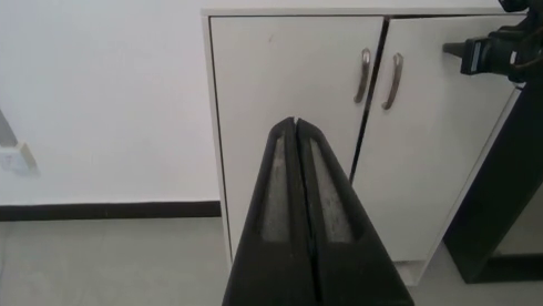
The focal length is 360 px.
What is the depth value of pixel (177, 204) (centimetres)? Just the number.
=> 109.4
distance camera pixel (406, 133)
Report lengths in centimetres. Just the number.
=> 63.0
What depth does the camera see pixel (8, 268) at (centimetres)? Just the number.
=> 99.9
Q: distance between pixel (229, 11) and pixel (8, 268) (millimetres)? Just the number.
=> 1001
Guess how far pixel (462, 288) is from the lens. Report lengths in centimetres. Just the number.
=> 100.9
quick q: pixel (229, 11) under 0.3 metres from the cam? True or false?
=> False.
